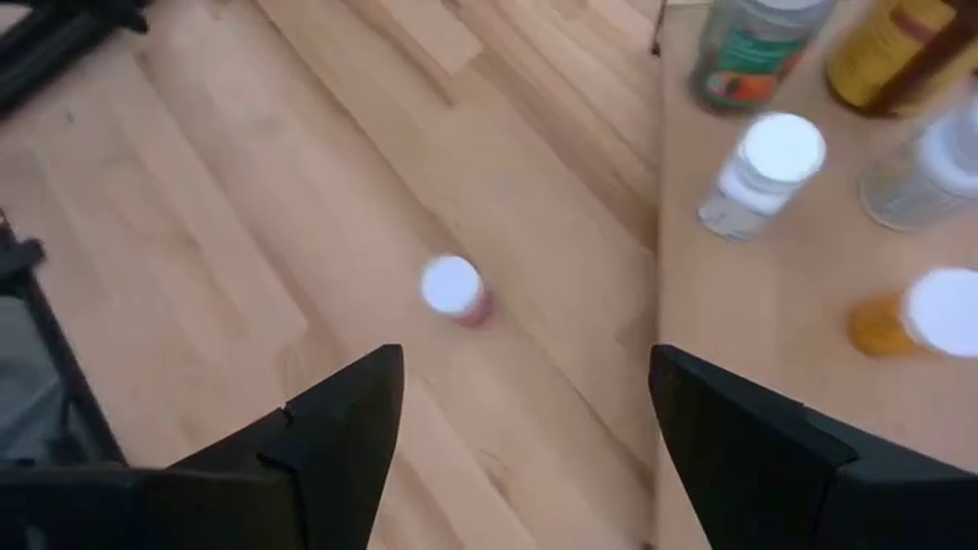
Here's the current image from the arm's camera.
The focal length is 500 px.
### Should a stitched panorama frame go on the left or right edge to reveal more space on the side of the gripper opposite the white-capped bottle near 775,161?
left

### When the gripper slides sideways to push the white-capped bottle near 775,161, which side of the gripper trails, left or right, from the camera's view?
left

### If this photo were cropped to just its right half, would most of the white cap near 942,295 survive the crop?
yes

